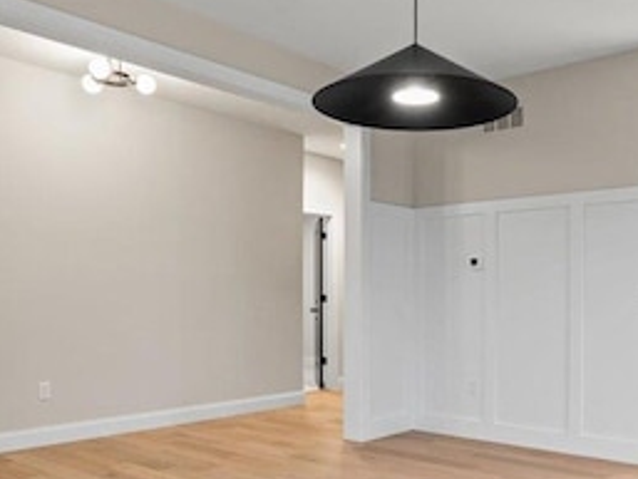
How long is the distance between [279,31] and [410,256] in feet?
6.74

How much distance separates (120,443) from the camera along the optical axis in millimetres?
5389

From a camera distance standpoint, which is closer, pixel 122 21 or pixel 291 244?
pixel 122 21

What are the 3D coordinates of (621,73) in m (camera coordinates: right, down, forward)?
(2.11, -1.15, 4.50)

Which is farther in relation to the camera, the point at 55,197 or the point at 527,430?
the point at 55,197

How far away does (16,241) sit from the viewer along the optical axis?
5452 millimetres

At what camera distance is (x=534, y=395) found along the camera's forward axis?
15.6ft

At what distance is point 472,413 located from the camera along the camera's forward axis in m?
5.14

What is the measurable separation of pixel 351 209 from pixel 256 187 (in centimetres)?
174

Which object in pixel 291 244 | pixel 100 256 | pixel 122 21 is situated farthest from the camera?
pixel 291 244

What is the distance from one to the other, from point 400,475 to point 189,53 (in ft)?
9.41

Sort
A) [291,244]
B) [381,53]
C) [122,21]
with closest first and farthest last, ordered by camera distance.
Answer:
[122,21]
[381,53]
[291,244]

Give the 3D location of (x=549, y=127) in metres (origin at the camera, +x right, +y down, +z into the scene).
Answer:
(1.73, -0.83, 4.88)

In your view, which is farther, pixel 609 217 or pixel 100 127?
pixel 100 127

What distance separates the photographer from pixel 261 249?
686cm

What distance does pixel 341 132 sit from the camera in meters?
6.47

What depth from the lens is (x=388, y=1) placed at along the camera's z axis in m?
4.05

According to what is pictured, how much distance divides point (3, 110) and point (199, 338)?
2.34m

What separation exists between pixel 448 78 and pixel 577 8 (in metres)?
2.17

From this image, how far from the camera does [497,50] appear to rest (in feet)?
15.3

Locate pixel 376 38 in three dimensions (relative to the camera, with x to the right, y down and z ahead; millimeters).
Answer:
(417, -1324, 4622)

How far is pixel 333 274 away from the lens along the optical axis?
8.34 metres

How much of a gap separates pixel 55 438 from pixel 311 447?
6.39 feet
